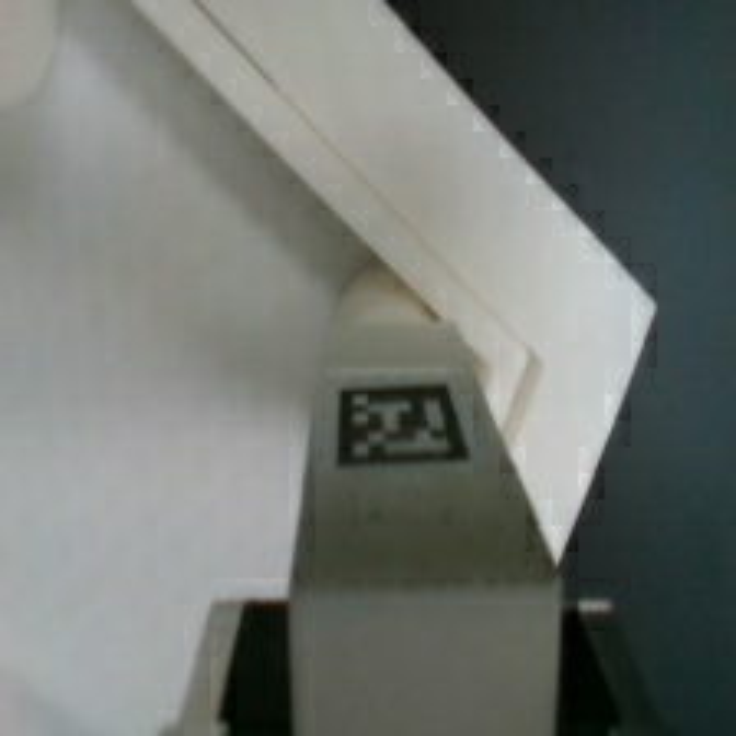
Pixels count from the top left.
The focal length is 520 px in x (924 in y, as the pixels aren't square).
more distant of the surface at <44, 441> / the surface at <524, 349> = The surface at <44, 441>
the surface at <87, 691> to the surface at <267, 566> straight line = 6.3 cm
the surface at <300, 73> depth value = 11.5 cm
